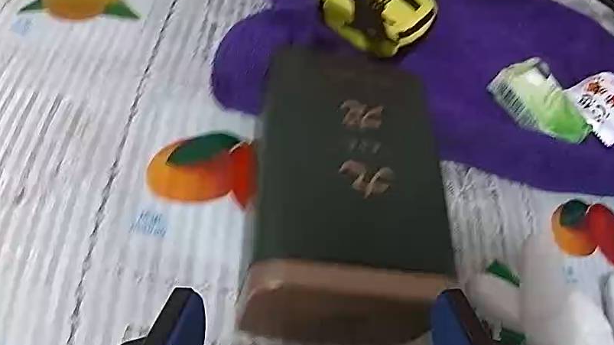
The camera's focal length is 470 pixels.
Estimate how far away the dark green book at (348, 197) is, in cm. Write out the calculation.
True size ≈ 7.5 cm
Edge pixels: (257, 188), (447, 208)
Apparent size = √((447 - 257)² + (208 - 188)²) = 191 px
Distance from the camera = focal length × true size / apparent size = 470 × 7.5 / 191 = 18.5 cm
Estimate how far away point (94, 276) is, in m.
0.190
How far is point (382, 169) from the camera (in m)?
0.185
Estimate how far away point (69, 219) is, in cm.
20.1
